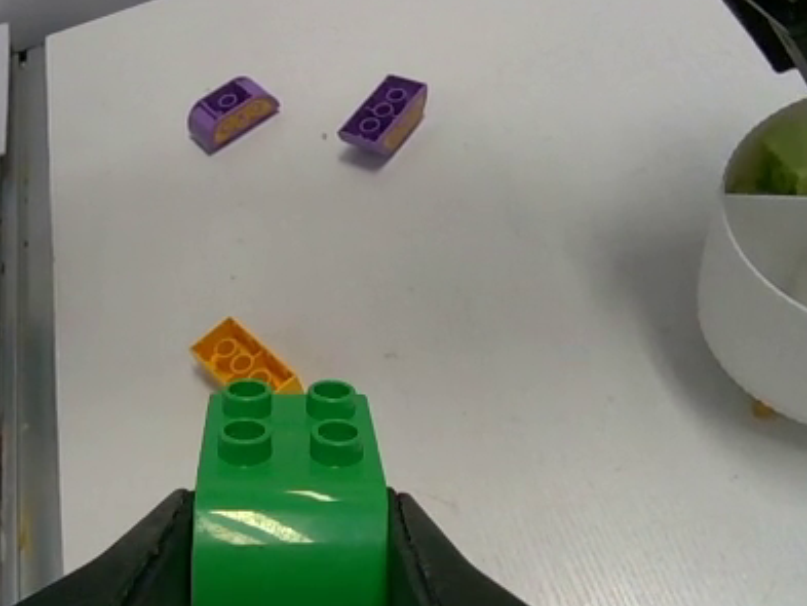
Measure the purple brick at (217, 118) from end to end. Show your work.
Actual size: about 6.2 cm
Opposite edges: (191, 135), (264, 90)
Size in the image = sqrt((264 - 191)^2 + (135 - 90)^2) = 86 px
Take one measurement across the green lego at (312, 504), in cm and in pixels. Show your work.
Actual size: about 3.2 cm
Opposite edges: (196, 504), (387, 504)
Size in the image = 387 - 196 = 191 px
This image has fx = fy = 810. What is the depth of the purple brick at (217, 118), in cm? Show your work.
Depth = focal length * actual size / size in the image = 810 * 6.2 / 86 = 58.4 cm
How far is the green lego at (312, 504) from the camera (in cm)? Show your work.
Depth = focal length * actual size / size in the image = 810 * 3.2 / 191 = 13.6 cm
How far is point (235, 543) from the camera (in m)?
0.129
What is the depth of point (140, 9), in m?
0.711
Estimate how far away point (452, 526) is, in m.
0.402
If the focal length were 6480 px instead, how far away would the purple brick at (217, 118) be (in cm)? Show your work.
Depth = focal length * actual size / size in the image = 6480 * 6.2 / 86 = 467.2 cm
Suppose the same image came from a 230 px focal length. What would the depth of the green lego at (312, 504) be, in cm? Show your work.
Depth = focal length * actual size / size in the image = 230 * 3.2 / 191 = 3.9 cm
